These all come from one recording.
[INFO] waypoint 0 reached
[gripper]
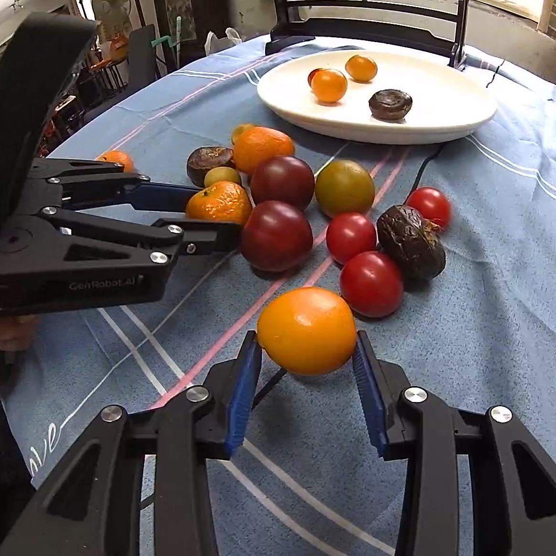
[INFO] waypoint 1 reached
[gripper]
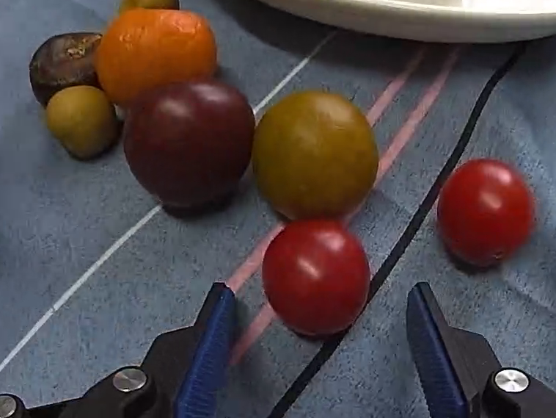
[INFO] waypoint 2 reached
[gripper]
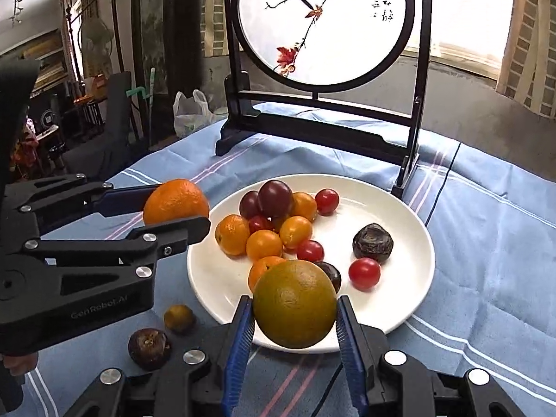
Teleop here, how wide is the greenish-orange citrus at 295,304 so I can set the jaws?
Maybe 35 mm.
